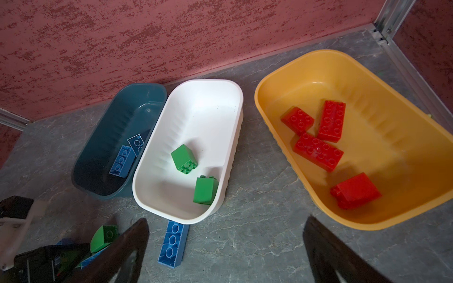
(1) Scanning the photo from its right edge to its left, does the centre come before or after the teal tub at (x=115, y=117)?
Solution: Before
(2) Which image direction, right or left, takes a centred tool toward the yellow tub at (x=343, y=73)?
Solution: Right
